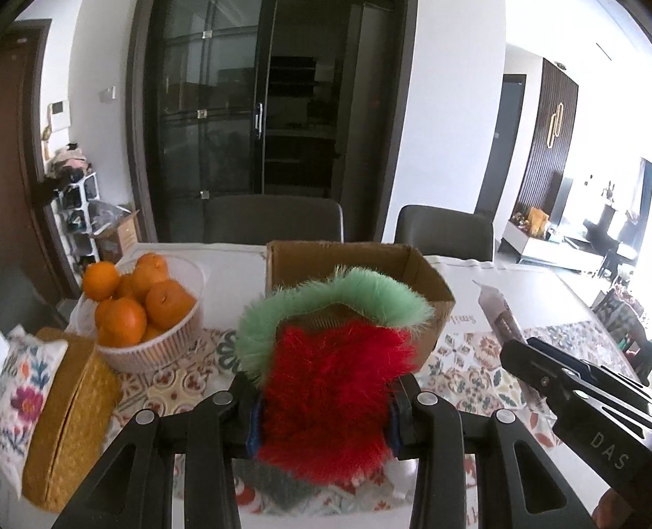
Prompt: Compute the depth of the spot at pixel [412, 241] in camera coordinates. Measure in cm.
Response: approx. 75.1 cm

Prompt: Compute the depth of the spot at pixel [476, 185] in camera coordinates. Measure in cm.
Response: approx. 143.9 cm

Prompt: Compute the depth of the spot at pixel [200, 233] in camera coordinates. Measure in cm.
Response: approx. 163.6 cm

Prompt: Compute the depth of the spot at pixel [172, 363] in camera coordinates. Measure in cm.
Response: approx. 35.3 cm

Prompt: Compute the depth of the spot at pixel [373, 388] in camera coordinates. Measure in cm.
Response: approx. 7.7 cm

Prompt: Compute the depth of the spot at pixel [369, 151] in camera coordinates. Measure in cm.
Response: approx. 153.8 cm

